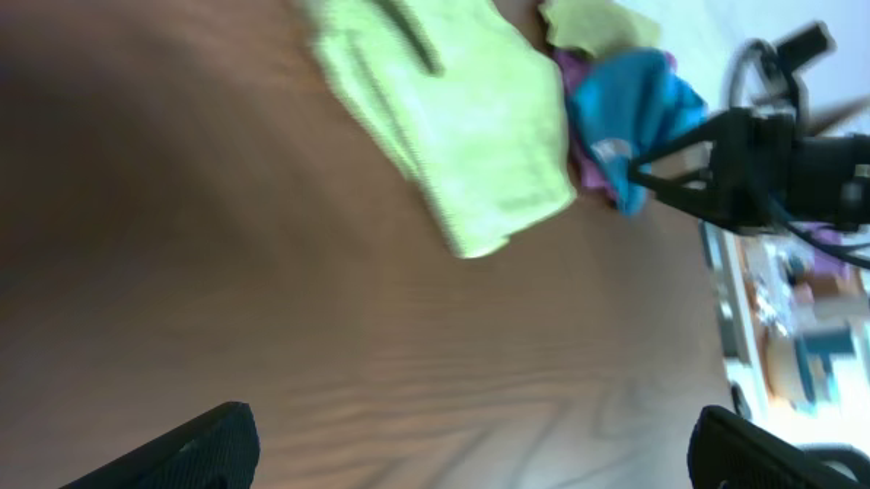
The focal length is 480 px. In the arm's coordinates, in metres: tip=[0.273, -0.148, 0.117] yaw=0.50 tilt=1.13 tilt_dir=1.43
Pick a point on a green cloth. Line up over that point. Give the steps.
Green cloth: at (462, 117)
Going straight down, the gripper lands at: (184, 430)
Error right in the image ≈ 0.141 m
Error up in the image ≈ 0.218 m
Image right, in the arm's axes = (cos(yaw), sin(yaw)) = (cos(0.50), sin(0.50)) = (0.878, 0.479)
Image up, in the arm's axes = (-sin(yaw), cos(yaw)) = (-0.479, 0.878)
Move = error right · image right + error up · image up = 0.141 · (0.878, 0.479) + 0.218 · (-0.479, 0.878) = (0.019, 0.259) m
Target = tip + move = (0.273, -0.148) + (0.019, 0.259) = (0.292, 0.111) m
Length of the move = √(0.019² + 0.259²) = 0.260 m
Lined up already (within 0.02 m)? 0.260 ≥ 0.02, so no
